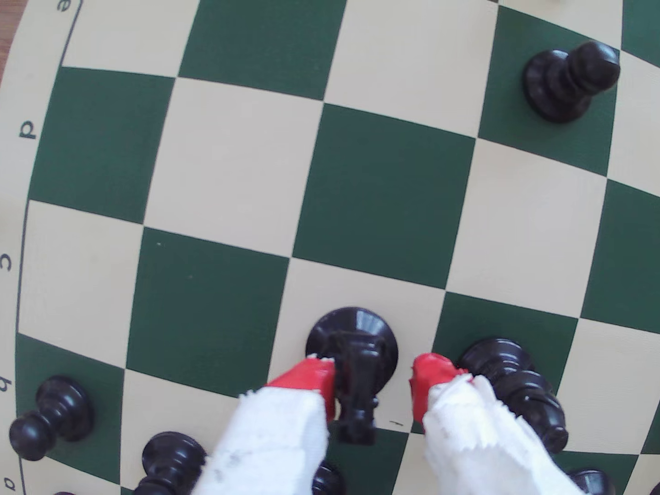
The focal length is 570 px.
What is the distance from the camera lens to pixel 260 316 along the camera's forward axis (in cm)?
13.2

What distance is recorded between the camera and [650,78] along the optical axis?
127mm

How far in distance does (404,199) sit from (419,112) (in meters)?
0.021

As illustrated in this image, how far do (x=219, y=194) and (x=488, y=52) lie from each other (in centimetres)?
7.3

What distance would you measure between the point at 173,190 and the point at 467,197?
0.069 m

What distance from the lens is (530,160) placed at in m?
0.129

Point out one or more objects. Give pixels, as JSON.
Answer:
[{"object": "knight", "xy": [353, 340]}]

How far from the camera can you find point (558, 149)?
0.423 feet

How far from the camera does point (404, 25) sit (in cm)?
12.6

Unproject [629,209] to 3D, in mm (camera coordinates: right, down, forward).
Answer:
(78, -10, 130)

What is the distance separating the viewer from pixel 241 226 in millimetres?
130

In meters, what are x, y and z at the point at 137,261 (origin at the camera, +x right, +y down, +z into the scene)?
(-0.047, 0.003, 0.131)

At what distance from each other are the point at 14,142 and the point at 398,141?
0.338 feet

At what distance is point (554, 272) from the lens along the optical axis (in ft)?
0.430

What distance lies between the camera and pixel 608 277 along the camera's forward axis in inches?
5.17
